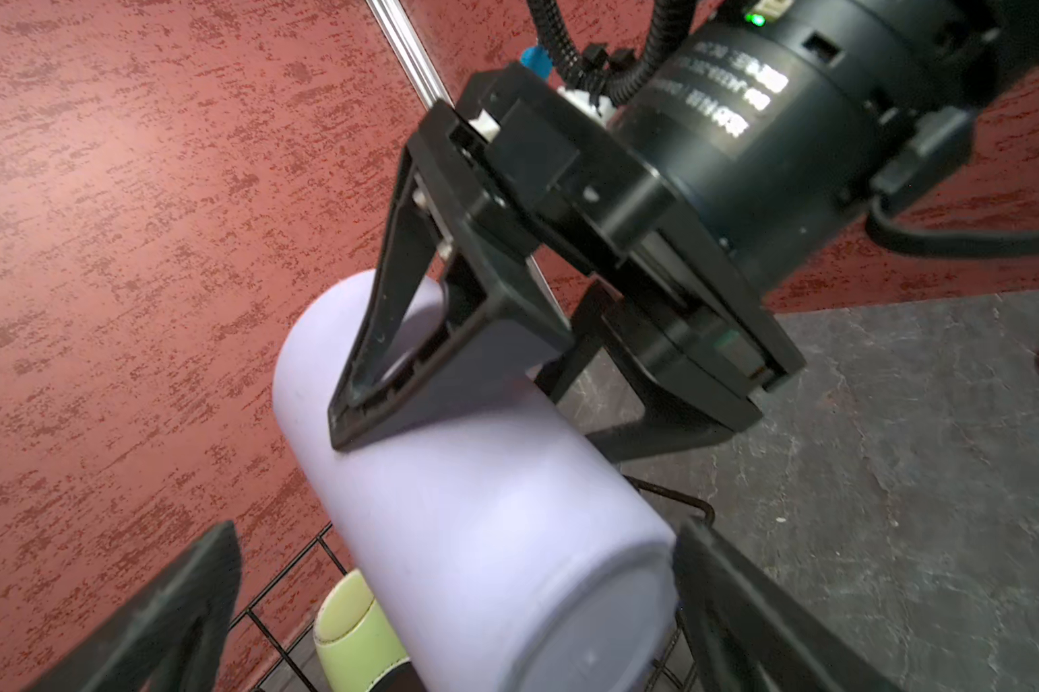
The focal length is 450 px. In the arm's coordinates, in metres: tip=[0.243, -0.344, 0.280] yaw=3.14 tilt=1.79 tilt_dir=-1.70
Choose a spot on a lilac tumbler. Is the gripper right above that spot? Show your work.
Lilac tumbler: at (478, 515)
Where the gripper would land: (459, 546)
Error right in the picture: about 0.005 m
Error up in the picture: about 0.004 m
Picture right, in the arm's axes = (cos(yaw), sin(yaw)) = (cos(3.14), sin(3.14)) = (-1.000, 0.002)
Picture up, in the arm's axes = (-sin(yaw), cos(yaw)) = (-0.002, -1.000)
Move = error right * picture right + error up * picture up = 0.005 * (-1.000, 0.002) + 0.004 * (-0.002, -1.000) = (-0.005, -0.004) m
Goal = tip + move = (0.243, -0.344) + (-0.005, -0.004) = (0.238, -0.348) m
Distance to move = sqrt((-0.005)^2 + (-0.004)^2) = 0.006 m
Lined up (within 0.02 m)? 0.006 < 0.02, so yes
